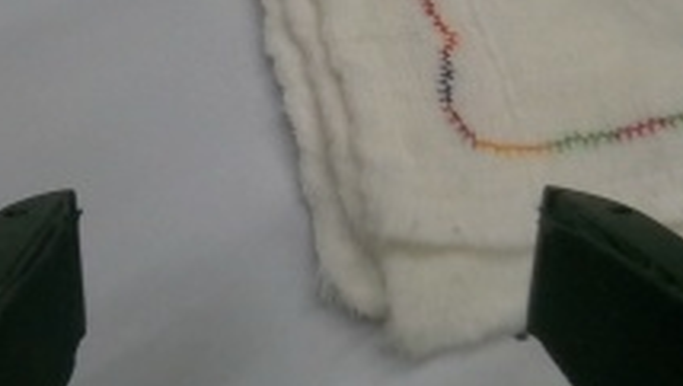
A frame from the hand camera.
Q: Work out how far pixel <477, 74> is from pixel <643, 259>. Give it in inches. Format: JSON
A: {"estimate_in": 3.9}
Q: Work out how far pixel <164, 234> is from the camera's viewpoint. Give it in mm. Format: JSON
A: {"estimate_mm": 151}
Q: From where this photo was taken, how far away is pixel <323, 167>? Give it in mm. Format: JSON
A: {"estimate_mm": 169}
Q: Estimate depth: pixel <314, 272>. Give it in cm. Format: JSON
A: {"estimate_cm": 15.7}
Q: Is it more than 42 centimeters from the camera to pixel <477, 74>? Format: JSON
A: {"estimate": false}
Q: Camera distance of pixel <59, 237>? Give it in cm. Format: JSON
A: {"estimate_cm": 8.4}
